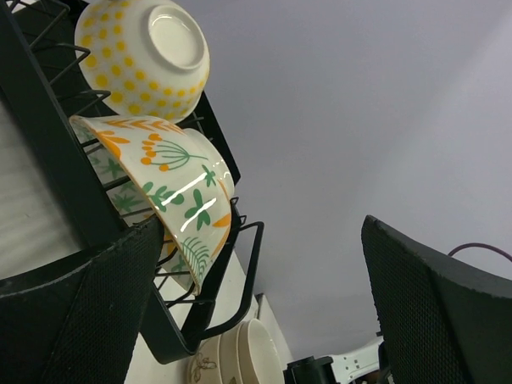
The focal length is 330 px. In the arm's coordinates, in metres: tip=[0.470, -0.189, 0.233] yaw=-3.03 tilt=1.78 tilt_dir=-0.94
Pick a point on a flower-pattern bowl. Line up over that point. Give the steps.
Flower-pattern bowl: pixel (174, 190)
Spot straight below the gripper: (189, 264)
Offset right in the picture: about -0.033 m
Offset up in the picture: about 0.011 m
Picture right, in the arm's axes = (cos(yaw), sin(yaw)) = (cos(-3.03), sin(-3.03)) = (-0.994, -0.111)
Picture up, in the arm's axes = (-sin(yaw), cos(yaw)) = (0.111, -0.994)
Move = offset right * picture right + offset up * picture up = -0.033 * (-0.994, -0.111) + 0.011 * (0.111, -0.994) = (0.034, -0.007) m
Goal = tip + move = (0.470, -0.189) + (0.034, -0.007) = (0.504, -0.196) m
Distance to move = sqrt(0.034^2 + (-0.007)^2) = 0.035 m
Already lined up (within 0.02 m)? 0.035 >= 0.02, so no
